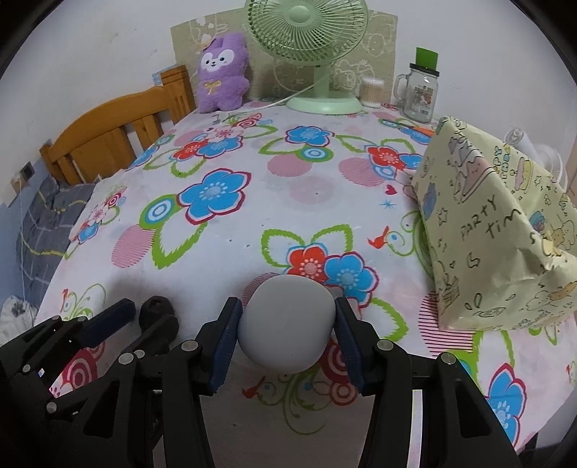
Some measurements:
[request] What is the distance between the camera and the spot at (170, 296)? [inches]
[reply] 6.0 inches
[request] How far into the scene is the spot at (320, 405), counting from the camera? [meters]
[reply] 0.103 meters
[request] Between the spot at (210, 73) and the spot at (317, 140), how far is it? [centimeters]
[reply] 33.9 centimeters
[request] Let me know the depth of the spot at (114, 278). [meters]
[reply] 0.163 meters
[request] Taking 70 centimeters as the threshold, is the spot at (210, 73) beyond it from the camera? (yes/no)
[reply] No
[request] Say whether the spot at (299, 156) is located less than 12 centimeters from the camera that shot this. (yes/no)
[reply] No
